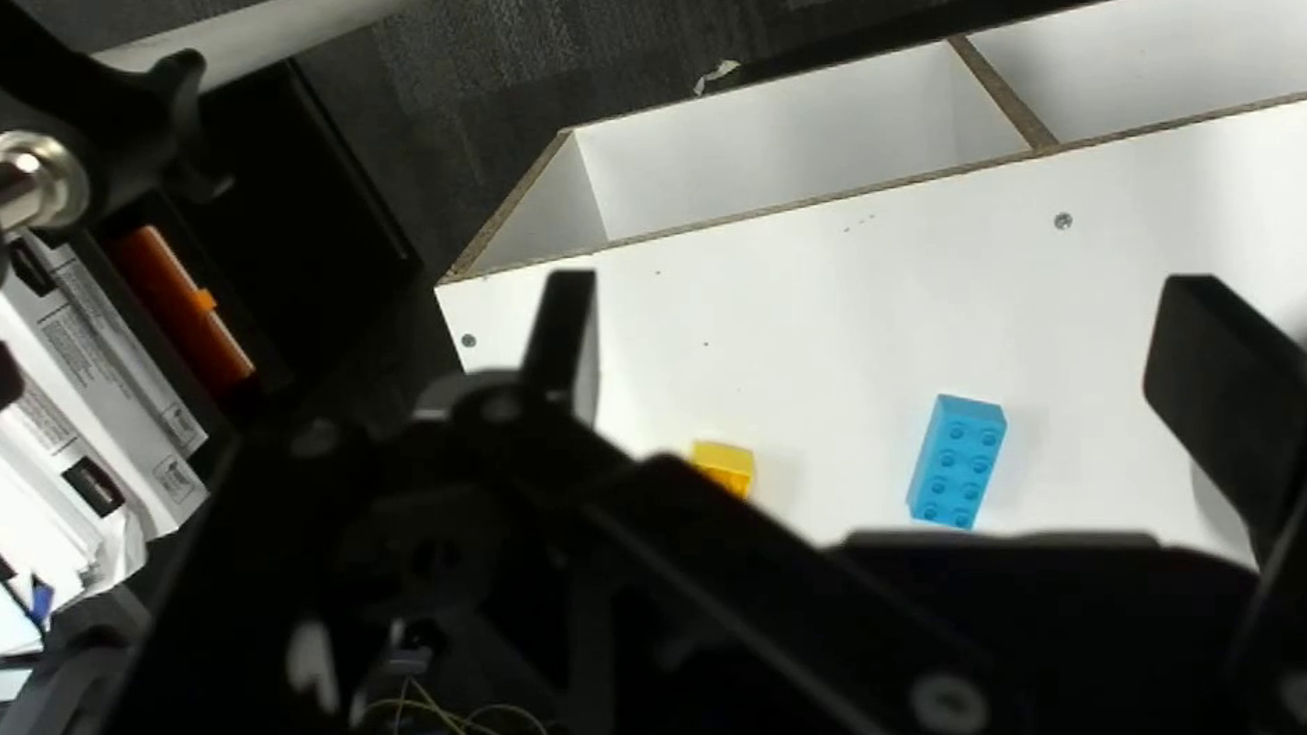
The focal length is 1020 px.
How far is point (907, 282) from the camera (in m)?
0.492
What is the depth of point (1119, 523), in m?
0.529
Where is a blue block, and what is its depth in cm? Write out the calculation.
Location: (957, 460)
Opposite edges: (918, 452), (993, 474)
Apparent size = √((993 − 918)² + (474 − 452)²) = 78 px
Physical size ≈ 3.7 cm
Depth = focal length × physical size ÷ apparent size = 1020 × 3.7 ÷ 78 = 48.4 cm
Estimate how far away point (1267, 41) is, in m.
0.601
